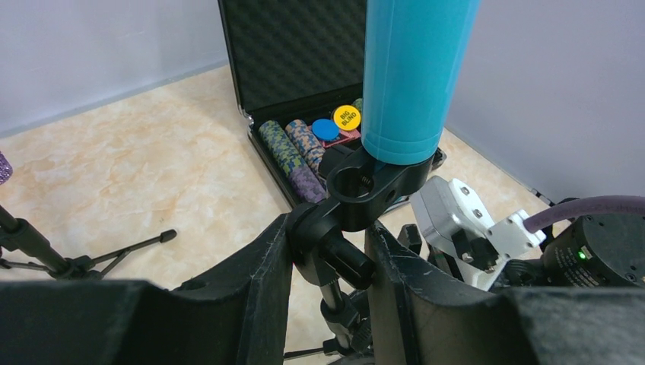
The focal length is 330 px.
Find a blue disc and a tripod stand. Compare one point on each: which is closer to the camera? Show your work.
Blue disc: pixel (325, 129), depth ≈ 59.4 cm
Tripod stand: pixel (20, 237), depth ≈ 27.1 cm
Depths: 27.1 < 59.4
Answer: tripod stand
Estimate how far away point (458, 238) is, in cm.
18.0
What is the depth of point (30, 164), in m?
0.48
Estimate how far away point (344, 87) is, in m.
0.65
